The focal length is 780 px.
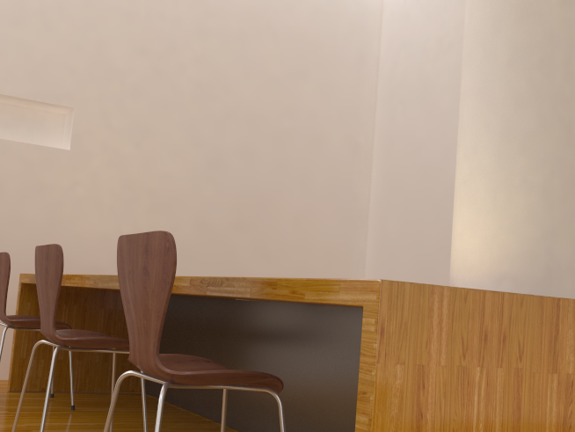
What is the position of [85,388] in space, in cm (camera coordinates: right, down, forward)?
(-109, 93, 420)

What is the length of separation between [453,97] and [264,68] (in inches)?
51.8

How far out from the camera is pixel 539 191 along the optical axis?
2.21 m

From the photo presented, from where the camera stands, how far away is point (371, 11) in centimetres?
594

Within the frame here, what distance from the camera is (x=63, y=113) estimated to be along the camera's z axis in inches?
195

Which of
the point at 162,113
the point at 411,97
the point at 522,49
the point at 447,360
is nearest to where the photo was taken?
the point at 447,360

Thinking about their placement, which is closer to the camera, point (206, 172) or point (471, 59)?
point (471, 59)

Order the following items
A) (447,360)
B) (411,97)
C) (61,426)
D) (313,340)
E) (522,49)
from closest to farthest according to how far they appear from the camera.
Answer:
(447,360)
(522,49)
(313,340)
(61,426)
(411,97)

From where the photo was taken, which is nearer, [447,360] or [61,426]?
[447,360]

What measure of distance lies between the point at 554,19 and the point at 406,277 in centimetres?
322

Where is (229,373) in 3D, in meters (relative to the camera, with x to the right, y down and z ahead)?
(-0.13, 0.34, 1.69)

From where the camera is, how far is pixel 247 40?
5402 millimetres

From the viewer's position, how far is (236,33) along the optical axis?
17.6ft

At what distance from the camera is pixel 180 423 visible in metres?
3.41

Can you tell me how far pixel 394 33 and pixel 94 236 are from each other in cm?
268

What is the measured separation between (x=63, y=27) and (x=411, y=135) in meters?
2.41

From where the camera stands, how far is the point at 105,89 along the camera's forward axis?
16.0 ft

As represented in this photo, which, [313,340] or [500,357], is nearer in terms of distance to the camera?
[500,357]

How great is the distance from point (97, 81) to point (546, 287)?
345 centimetres

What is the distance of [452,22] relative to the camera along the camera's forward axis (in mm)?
5249

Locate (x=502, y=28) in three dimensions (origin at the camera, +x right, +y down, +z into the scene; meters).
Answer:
(0.64, -0.56, 2.32)

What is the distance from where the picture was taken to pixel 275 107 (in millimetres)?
5478

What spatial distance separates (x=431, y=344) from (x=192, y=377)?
1.82 feet
